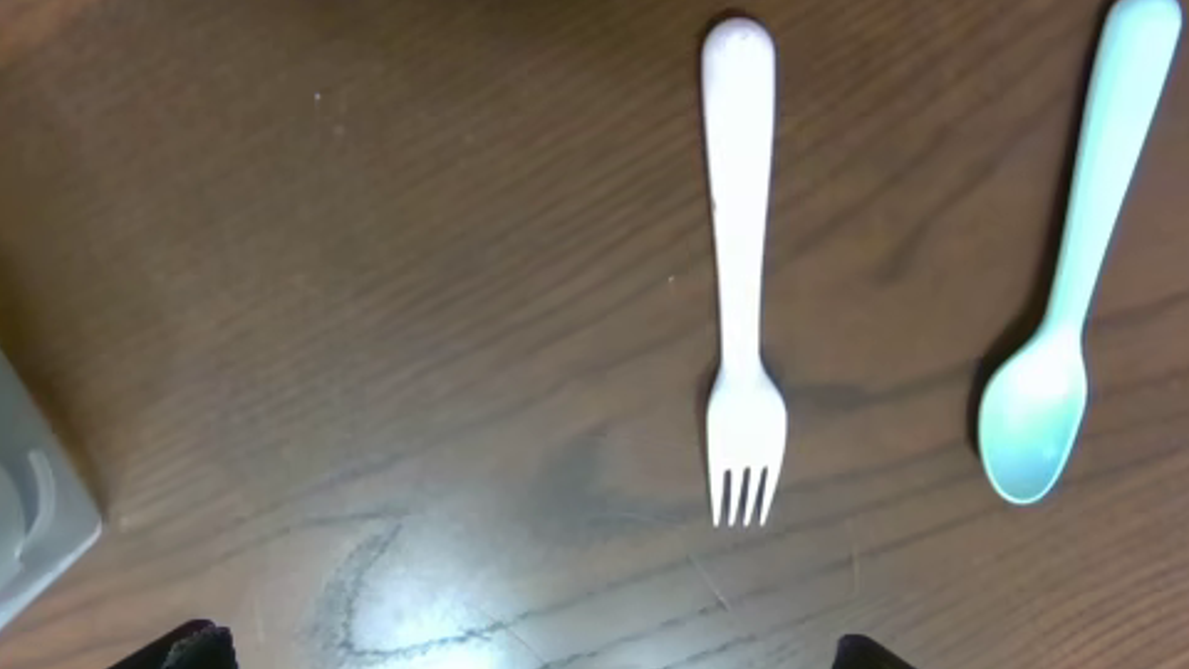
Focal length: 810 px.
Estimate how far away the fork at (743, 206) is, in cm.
25.5
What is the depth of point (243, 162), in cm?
24.8
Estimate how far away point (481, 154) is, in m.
0.249
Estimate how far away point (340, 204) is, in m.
0.251
